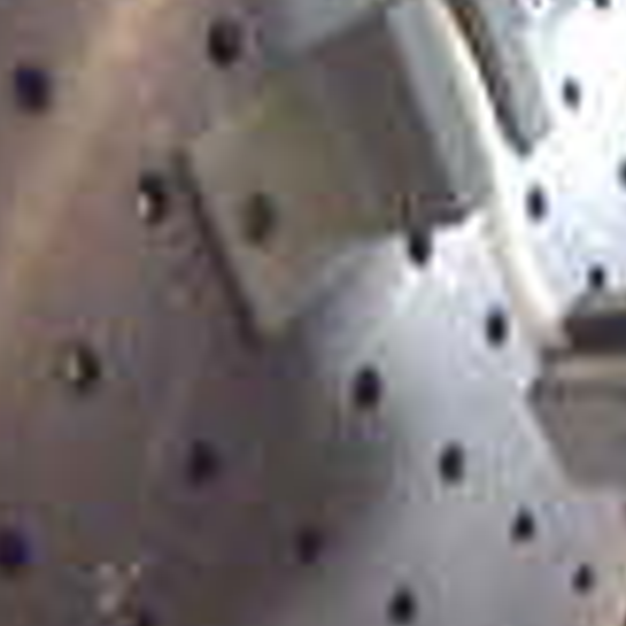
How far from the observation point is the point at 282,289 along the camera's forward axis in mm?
142

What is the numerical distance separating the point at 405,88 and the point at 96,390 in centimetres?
6.2

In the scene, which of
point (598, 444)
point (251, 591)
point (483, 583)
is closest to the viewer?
point (598, 444)

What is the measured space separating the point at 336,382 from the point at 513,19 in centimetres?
6.0

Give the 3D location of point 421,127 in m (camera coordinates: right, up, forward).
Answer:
(0.017, 0.023, 0.131)

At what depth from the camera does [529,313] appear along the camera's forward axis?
0.136 meters

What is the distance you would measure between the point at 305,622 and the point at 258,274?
49 mm

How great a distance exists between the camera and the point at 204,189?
5.32 inches

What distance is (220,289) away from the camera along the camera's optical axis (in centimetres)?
14.0

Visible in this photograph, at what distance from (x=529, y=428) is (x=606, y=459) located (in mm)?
55

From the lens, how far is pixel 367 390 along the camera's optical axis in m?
0.162

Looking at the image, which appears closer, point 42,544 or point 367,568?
point 42,544

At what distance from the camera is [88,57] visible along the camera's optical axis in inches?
5.01

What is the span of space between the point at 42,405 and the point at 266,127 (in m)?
0.052

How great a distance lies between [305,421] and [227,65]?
0.165ft

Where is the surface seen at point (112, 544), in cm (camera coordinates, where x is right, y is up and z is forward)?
(-3.3, -2.8, 12.9)

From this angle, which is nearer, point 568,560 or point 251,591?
point 251,591

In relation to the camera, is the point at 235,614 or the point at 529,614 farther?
the point at 529,614

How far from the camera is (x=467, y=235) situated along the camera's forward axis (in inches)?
6.58

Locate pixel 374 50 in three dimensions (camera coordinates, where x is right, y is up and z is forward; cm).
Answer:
(1.0, 3.3, 13.2)

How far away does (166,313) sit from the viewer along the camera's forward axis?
0.135 metres

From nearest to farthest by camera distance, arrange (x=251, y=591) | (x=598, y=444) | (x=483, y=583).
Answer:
(x=598, y=444) → (x=251, y=591) → (x=483, y=583)

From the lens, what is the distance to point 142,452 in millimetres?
132
